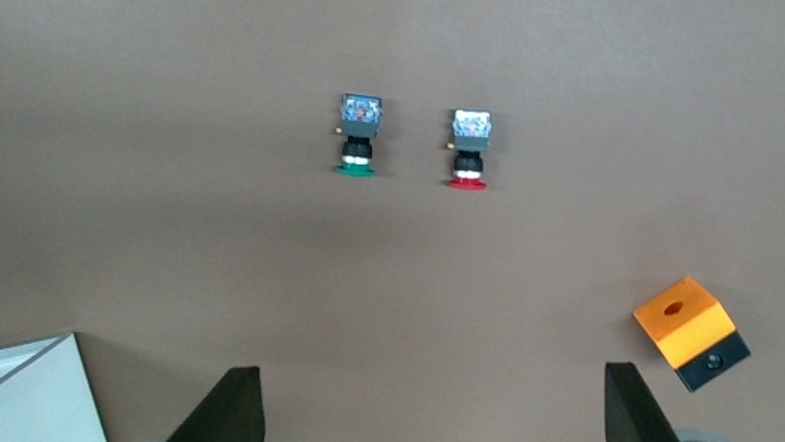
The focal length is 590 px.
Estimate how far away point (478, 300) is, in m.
0.62
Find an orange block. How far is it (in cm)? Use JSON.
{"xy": [684, 319], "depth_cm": 56.2}
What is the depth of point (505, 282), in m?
0.62
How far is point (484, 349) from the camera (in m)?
0.63
